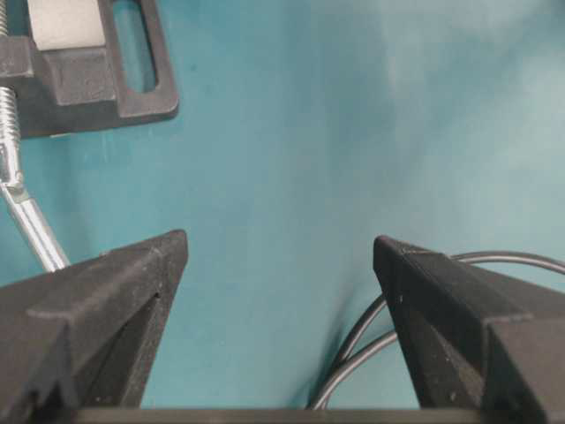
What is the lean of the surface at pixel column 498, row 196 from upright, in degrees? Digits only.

90

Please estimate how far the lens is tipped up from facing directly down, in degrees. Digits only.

23

